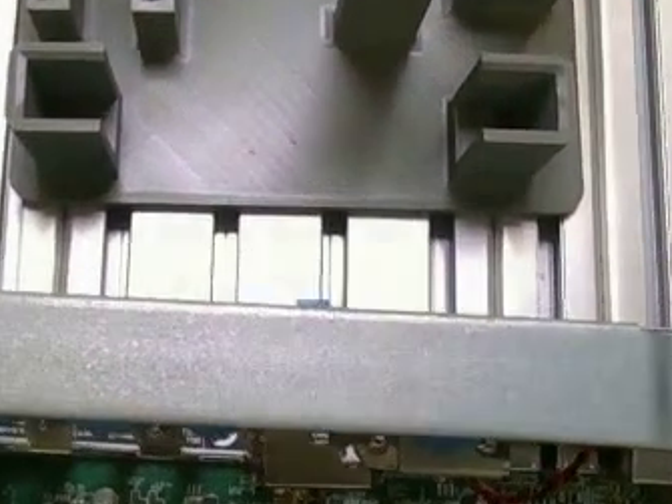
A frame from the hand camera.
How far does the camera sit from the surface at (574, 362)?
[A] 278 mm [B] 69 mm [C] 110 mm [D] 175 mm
C
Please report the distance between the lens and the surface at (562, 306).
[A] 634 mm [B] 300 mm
B
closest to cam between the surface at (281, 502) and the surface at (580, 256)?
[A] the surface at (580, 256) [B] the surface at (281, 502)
B
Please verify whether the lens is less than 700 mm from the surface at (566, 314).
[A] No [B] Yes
B
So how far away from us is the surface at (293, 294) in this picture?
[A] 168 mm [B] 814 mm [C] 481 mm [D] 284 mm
D
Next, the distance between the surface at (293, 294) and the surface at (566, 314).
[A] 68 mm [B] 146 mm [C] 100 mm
C
